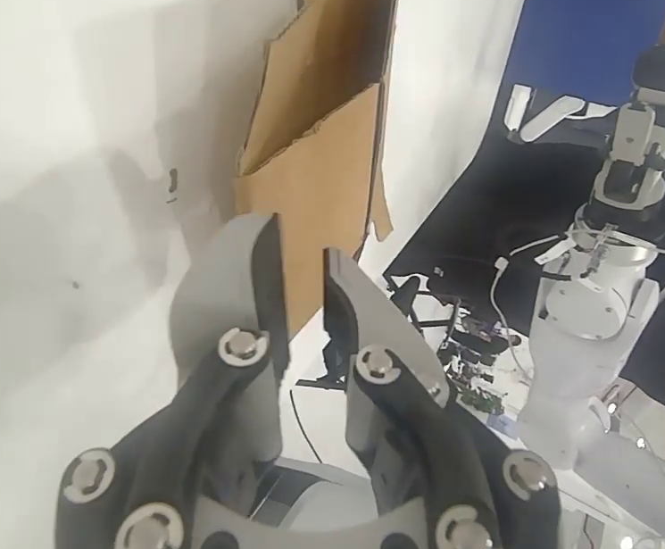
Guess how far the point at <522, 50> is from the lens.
0.528 m.
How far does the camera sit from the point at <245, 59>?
0.141 m.
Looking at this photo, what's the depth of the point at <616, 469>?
0.579 m.
